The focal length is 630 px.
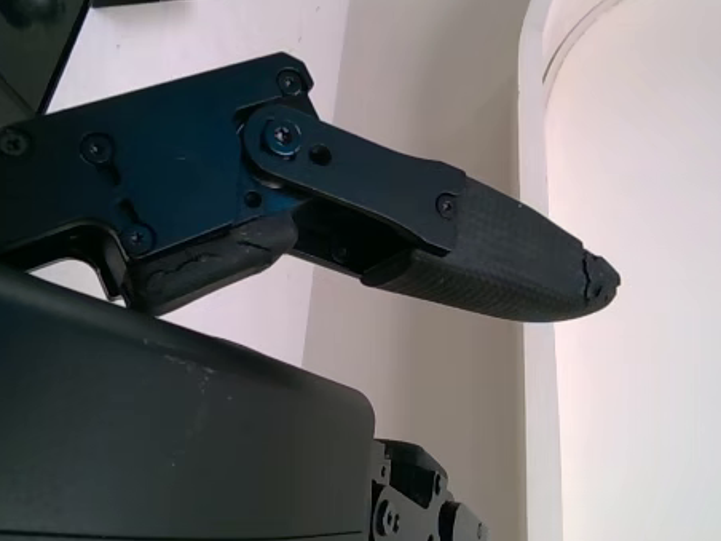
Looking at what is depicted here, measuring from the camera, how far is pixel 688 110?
746 millimetres

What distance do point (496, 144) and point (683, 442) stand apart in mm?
378

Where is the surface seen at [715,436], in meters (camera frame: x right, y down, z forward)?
(0.339, 0.158, 0.624)

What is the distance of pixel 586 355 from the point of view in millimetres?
671

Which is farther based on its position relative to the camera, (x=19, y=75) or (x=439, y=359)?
(x=439, y=359)

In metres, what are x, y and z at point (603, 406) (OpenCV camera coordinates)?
(0.244, 0.136, 0.651)

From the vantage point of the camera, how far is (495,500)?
2.100 feet

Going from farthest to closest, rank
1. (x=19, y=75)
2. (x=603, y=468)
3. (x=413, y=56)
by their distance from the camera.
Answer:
(x=413, y=56) → (x=603, y=468) → (x=19, y=75)

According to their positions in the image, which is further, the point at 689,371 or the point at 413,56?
the point at 413,56

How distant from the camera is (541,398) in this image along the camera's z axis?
0.507 metres

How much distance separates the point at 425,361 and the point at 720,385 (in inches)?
11.42

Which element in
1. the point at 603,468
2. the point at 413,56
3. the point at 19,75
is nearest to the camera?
the point at 19,75

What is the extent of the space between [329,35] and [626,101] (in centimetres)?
37.8

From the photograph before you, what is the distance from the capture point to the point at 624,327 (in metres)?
0.674

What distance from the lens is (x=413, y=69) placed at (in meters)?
0.830

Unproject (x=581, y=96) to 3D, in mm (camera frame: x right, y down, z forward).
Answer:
(273, -216, 779)

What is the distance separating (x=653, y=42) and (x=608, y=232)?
0.268 meters

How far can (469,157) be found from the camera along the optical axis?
769 millimetres

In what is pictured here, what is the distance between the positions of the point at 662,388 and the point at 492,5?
525mm

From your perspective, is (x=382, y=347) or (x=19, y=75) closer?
(x=19, y=75)

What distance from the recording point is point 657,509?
0.614 meters

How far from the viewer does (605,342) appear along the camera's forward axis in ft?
2.205

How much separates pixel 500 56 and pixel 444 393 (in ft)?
1.426
